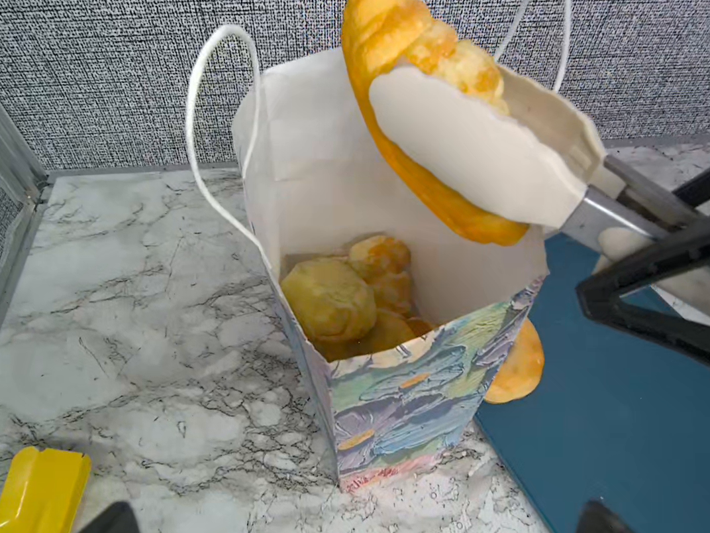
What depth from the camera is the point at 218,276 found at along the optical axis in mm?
528

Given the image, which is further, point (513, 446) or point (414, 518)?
point (513, 446)

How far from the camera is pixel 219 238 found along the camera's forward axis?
558 mm

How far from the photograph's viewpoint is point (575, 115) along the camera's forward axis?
206 mm

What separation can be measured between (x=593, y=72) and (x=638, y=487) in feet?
1.647

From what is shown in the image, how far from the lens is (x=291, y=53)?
0.562 meters

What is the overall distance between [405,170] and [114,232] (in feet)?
1.573

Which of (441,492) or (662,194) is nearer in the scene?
(662,194)

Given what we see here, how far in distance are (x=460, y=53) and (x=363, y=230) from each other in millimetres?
273

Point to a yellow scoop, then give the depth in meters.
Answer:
(37, 499), 0.376 meters

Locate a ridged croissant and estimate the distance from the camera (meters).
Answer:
(385,23), 0.184 meters

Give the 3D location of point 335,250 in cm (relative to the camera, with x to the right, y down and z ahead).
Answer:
(-2.0, -1.5, 46.4)

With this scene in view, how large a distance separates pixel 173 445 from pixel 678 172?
2.422 feet

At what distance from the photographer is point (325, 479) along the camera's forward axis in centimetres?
40.7

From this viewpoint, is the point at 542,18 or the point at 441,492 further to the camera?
the point at 542,18

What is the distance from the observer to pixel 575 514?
0.393 metres

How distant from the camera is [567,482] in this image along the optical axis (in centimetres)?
40.7

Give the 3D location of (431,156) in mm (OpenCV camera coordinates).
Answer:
(31, -42, 181)

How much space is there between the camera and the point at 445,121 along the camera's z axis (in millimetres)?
172
